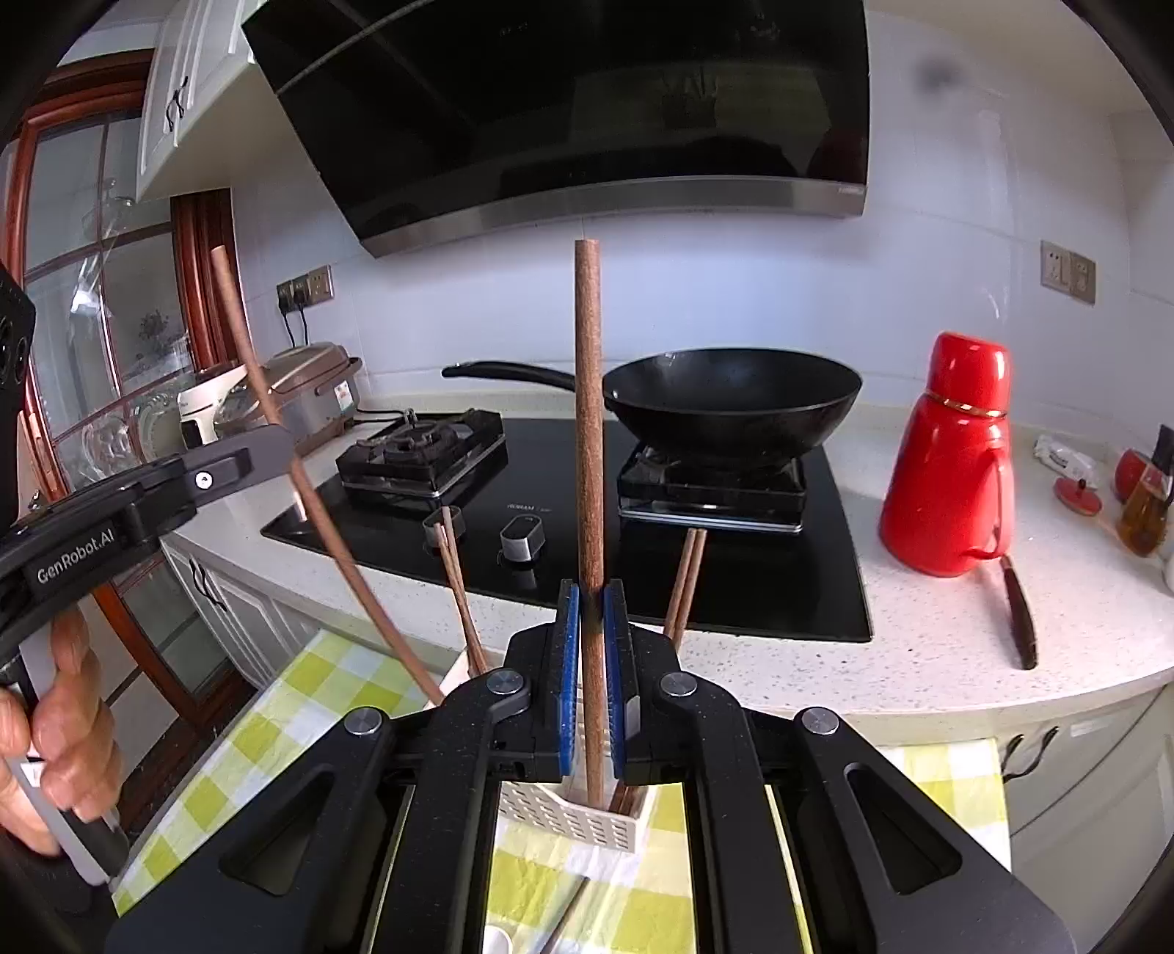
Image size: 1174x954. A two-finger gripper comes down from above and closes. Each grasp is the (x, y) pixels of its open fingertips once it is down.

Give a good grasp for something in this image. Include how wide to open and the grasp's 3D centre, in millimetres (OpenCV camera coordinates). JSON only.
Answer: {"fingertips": [[495, 544], [561, 553]], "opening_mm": 79, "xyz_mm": [-67, 67, 473]}

